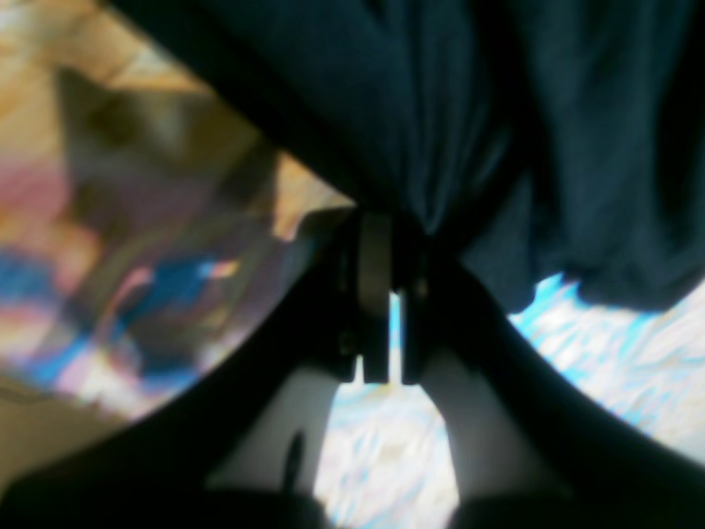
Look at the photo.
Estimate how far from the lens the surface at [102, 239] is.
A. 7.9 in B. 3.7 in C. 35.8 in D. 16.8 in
B
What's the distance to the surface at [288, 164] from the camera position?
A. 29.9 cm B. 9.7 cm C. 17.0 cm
B
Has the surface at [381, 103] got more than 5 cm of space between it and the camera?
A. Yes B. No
A
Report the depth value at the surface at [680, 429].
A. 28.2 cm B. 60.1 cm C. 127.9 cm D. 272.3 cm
A
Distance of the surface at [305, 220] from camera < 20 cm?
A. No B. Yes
B
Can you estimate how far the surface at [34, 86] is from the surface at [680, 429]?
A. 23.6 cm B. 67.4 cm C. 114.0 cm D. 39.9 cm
D
